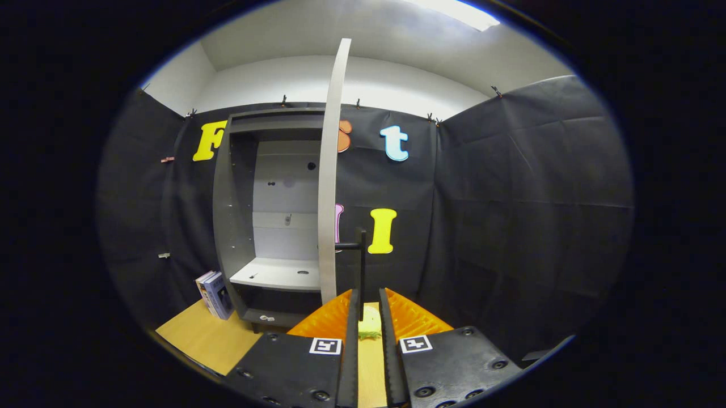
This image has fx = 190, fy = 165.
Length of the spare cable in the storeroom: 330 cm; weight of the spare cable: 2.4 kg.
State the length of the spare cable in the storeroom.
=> 330 cm
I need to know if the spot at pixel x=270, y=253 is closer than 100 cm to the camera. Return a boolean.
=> True
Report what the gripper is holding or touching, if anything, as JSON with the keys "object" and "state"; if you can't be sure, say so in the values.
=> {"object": "possibly the dark handle on the cabinet door", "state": "the handle is near the gripper's tips, but contact is unclear"}
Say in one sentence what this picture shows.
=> A fisheye view from a gripper shows an open grey cabinet in front of black sheeting decorated with colourful letters.
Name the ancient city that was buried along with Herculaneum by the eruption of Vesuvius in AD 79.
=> Pompeii
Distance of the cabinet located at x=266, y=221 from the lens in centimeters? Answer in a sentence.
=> From the look of it, the cabinet located at x=266, y=221 is 70.5 cm from the camera.
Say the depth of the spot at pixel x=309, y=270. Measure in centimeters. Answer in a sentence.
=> The image puts the spot at pixel x=309, y=270 at a depth of 62.2 cm.
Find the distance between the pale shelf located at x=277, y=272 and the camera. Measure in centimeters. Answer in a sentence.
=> From the look of it, the pale shelf located at x=277, y=272 is 55.9 cm from the camera.
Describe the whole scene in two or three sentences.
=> A tall grey cabinet with a pale interior stands with its door open against walls covered in black sheeting, under a white ceiling with a bright light. Large letters in yellow, orange, blue and pink are fixed to the sheeting. A few upright book-like items sit on a light wooden surface at the lower left, and a gripper with orange parts and printed markers reaches in from the bottom.
